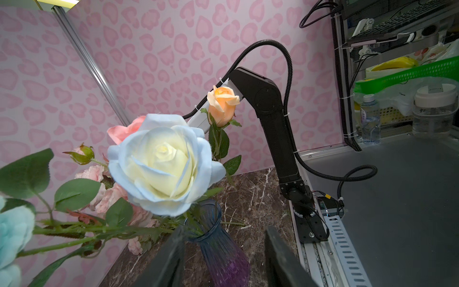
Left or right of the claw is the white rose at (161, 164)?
Left
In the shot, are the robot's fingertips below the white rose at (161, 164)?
Yes
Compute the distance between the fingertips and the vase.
34.1 cm
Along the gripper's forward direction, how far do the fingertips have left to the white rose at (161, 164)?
3.3 cm
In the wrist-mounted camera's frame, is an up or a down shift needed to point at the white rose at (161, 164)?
Up
